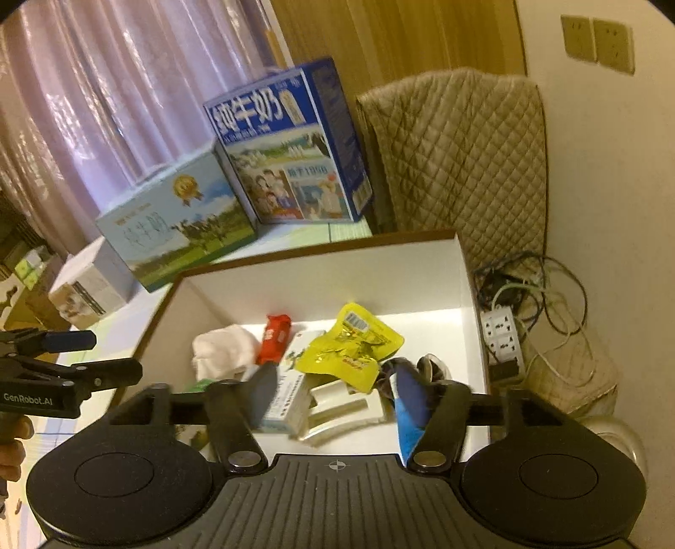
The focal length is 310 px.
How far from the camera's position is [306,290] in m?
0.368

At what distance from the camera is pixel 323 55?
18.07 inches

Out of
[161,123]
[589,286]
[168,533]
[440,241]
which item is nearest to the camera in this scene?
[168,533]

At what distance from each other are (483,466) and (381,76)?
63.3cm

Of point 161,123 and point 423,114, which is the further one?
point 161,123

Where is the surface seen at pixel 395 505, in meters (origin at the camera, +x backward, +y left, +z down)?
(-0.045, -0.010, 0.037)

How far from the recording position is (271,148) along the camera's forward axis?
48.0 cm

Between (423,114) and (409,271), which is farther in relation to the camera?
(423,114)

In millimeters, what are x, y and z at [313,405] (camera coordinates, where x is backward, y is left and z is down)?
(-299, 23, 111)

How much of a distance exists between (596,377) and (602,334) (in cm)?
11.4

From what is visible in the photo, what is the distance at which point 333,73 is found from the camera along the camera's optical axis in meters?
0.411

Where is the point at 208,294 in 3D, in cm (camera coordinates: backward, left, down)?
(-40.5, 17.4, 0.3)

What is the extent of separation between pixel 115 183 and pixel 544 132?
179.2 cm

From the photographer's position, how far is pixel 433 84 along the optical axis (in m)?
0.483

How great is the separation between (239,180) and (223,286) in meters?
0.272

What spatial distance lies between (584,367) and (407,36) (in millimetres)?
771

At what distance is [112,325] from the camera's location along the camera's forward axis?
567mm

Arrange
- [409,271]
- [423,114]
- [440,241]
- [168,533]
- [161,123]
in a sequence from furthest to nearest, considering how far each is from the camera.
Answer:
[161,123] > [423,114] > [409,271] > [440,241] > [168,533]

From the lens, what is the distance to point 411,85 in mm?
483

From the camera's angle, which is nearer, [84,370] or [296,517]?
[296,517]

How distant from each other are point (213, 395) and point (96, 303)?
704 mm

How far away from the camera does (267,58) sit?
3.356 feet

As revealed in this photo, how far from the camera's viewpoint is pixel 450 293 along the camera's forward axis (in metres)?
0.338
